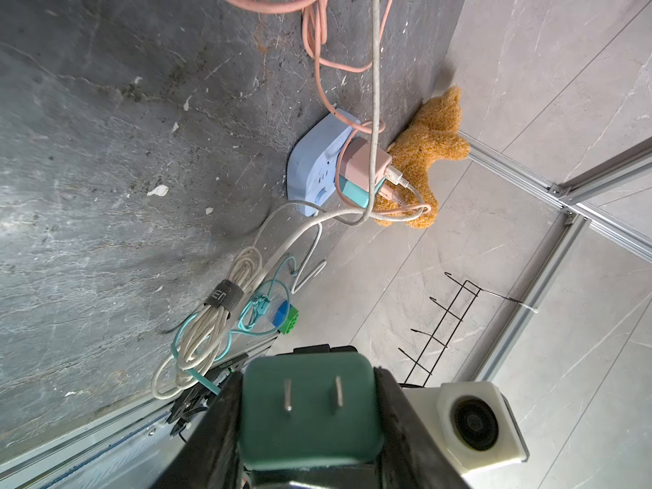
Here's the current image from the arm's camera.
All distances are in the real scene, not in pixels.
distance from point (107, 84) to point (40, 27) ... 2.5 cm
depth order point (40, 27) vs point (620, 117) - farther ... Point (620, 117)
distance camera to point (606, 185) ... 62.0 cm
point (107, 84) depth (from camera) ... 10.6 cm
